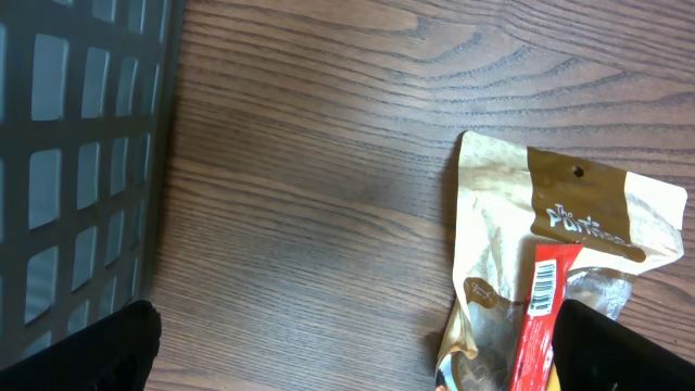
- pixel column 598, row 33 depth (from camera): 0.215 m.
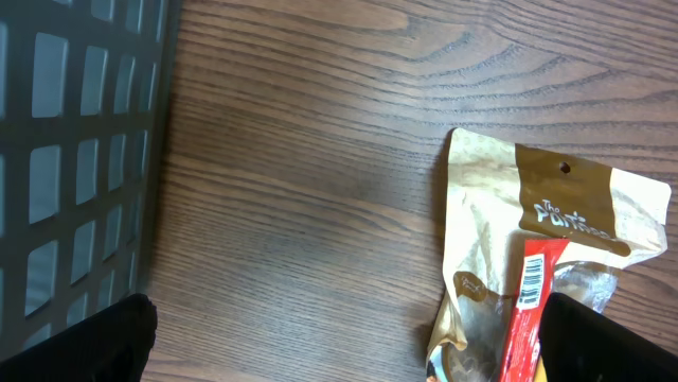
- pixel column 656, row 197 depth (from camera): 0.234 m.
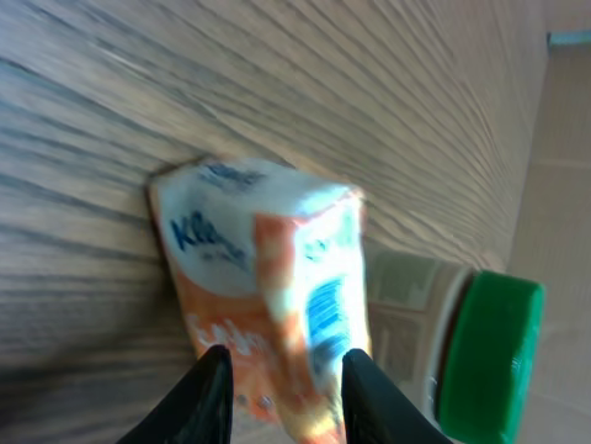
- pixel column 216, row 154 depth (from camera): 0.121 m.
